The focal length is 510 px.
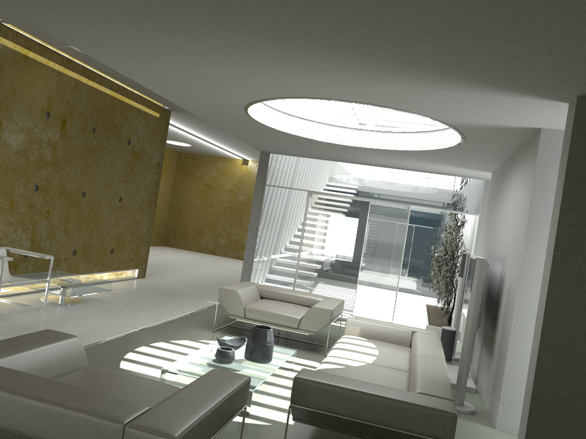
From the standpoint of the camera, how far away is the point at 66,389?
2466 mm

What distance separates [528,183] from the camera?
4.76 m

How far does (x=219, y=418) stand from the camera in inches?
104

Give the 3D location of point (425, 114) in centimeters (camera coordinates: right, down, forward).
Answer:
(122, -96, 472)

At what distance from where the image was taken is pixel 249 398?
4.00m

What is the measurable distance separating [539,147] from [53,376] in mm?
4211

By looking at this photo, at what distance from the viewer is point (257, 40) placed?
3.42 meters

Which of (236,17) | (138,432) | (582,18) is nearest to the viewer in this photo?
(138,432)

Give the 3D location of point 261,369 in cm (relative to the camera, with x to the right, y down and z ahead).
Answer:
(-28, 133, 455)

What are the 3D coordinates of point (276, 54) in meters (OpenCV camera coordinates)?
(-0.12, -1.17, 3.64)

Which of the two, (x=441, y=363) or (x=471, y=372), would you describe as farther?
(x=471, y=372)

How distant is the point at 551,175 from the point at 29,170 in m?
6.14

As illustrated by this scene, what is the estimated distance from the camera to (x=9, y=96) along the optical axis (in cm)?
623

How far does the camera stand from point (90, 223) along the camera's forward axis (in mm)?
8132

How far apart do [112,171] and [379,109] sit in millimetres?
4771

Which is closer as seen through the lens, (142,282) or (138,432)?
(138,432)

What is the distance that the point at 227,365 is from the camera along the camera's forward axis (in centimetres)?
451

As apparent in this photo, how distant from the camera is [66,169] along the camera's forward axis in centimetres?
741

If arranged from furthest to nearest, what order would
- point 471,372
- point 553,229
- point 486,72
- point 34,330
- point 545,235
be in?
point 471,372
point 34,330
point 545,235
point 553,229
point 486,72

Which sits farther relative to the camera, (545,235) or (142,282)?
(142,282)

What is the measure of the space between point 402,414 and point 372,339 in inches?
97.2

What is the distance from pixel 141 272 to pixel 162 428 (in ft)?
26.3

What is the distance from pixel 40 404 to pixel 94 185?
6.26 m
